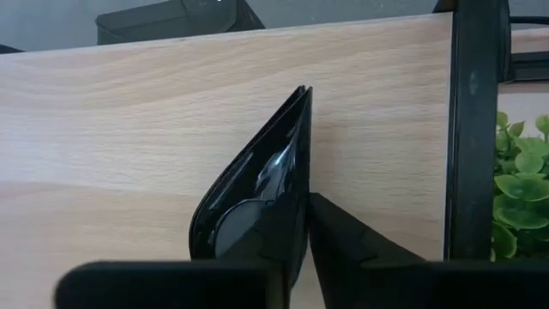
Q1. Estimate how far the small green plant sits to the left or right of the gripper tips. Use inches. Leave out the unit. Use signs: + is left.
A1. -3.6

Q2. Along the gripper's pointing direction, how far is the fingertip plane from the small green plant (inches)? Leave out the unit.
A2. 0.3

